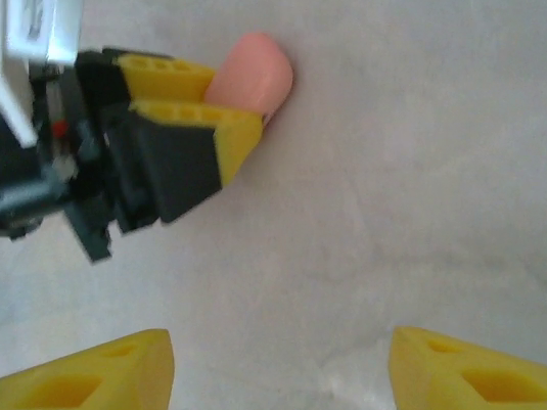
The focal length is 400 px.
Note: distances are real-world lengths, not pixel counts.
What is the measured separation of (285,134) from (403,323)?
0.369ft

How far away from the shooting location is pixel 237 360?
0.254 m

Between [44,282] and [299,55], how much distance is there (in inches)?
16.52

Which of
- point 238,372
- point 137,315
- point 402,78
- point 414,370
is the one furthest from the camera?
point 137,315

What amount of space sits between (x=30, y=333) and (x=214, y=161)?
468mm

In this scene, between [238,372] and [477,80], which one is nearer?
[477,80]

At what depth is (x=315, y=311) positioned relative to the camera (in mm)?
212

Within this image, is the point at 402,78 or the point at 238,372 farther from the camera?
the point at 238,372

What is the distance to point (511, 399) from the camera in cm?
7.1

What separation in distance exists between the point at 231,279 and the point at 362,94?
13.7 centimetres

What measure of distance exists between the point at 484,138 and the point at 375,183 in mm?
49

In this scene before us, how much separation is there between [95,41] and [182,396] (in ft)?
1.024

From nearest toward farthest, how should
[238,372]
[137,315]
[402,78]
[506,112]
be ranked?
[506,112] → [402,78] → [238,372] → [137,315]

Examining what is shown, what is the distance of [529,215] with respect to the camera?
14.6cm

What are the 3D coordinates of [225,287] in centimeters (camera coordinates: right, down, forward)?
(-3.1, 5.3, 25.9)

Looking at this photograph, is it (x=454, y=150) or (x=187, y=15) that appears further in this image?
(x=187, y=15)

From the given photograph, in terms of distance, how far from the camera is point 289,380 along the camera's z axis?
0.743ft

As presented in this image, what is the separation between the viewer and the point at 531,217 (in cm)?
14.6

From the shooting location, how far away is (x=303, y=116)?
21.2 centimetres

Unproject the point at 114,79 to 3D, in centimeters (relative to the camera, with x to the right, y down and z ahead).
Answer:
(-8.1, -6.4, 20.1)

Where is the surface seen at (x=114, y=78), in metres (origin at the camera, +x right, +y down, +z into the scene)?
(-0.081, -0.064, 0.201)

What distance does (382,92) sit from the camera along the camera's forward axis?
0.182 meters

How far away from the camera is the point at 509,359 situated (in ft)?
0.238
